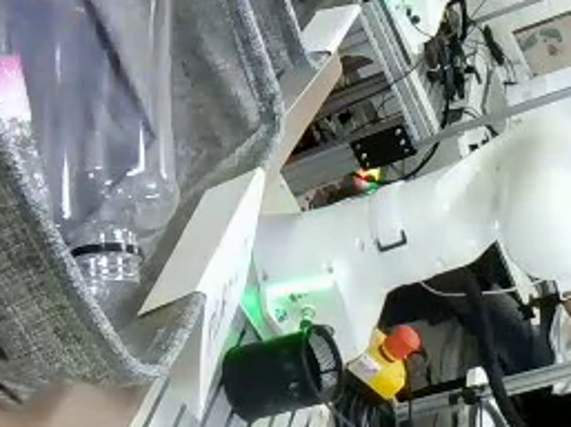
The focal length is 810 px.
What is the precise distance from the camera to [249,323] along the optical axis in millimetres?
879

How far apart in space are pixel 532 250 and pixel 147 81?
43.1 centimetres

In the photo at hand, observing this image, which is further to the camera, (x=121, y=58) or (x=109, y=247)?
(x=121, y=58)

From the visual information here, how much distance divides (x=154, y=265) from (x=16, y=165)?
183 millimetres

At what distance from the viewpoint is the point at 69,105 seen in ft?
1.60

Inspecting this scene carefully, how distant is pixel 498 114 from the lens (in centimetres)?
214.6

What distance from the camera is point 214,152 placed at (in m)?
0.57

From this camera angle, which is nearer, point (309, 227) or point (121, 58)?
point (121, 58)

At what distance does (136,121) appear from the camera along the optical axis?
0.55 metres

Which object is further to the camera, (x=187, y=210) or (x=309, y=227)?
(x=309, y=227)

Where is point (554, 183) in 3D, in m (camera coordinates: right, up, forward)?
(0.267, 0.032, 0.772)

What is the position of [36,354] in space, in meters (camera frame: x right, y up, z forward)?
(-0.110, -0.059, 0.338)

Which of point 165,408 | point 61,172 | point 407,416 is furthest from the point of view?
point 407,416

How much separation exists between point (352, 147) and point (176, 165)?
4.980ft

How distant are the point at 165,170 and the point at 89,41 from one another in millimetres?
101

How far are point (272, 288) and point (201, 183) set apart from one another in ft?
1.24

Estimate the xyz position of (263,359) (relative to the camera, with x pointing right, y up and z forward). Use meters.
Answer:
(-0.025, -0.147, 0.814)

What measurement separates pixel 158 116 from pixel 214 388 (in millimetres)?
338

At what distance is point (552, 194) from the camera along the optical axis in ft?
2.52

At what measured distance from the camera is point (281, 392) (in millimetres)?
808

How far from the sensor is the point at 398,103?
185.7 centimetres

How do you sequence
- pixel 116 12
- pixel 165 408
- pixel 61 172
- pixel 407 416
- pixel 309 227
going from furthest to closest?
pixel 407 416
pixel 309 227
pixel 165 408
pixel 116 12
pixel 61 172

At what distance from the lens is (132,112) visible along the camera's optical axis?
0.54 m
